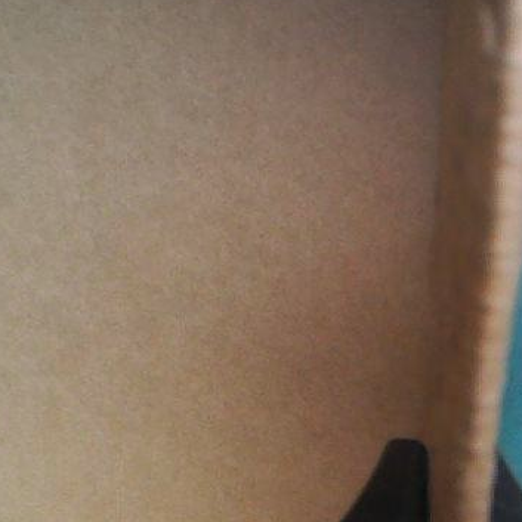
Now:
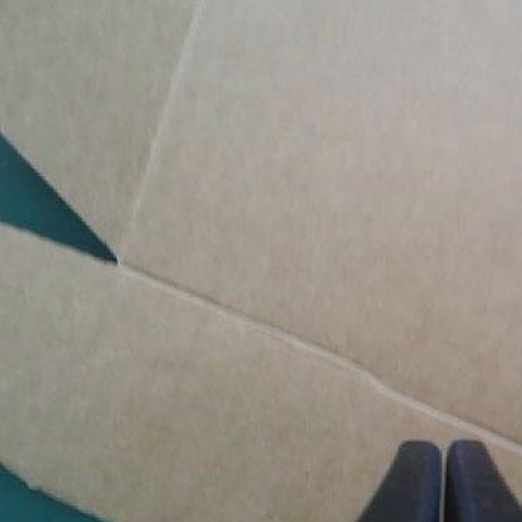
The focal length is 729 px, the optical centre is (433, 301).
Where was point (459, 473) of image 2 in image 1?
on the gripper
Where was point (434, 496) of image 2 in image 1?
on the gripper
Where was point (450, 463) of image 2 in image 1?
on the gripper
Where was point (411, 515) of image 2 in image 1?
on the gripper
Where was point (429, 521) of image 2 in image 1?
on the gripper
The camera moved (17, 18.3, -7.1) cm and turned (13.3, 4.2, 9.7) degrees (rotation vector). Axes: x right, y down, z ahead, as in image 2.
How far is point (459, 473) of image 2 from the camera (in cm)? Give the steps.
Match in image 1: it moves with the camera, so can't triangulate
Depth: about 10.4 cm
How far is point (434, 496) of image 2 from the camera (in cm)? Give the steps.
Match in image 1: it moves with the camera, so can't triangulate
Depth: about 9.9 cm
